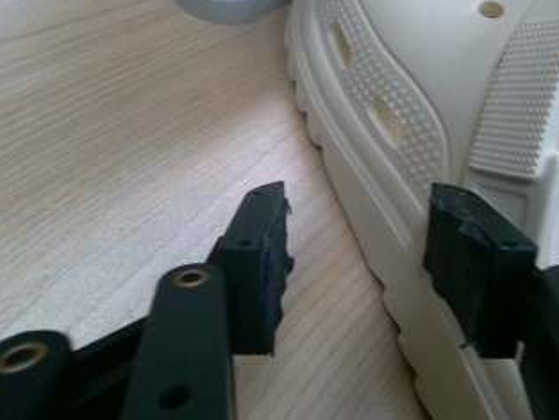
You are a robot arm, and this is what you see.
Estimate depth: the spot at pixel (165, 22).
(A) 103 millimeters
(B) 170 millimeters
B

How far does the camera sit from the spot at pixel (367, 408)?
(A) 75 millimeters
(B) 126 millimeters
B

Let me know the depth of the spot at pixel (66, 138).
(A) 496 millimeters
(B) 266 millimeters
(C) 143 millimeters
C

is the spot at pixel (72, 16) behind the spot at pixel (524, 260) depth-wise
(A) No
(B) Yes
B

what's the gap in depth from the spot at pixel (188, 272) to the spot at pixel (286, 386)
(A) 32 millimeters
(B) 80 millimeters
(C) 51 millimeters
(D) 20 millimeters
C

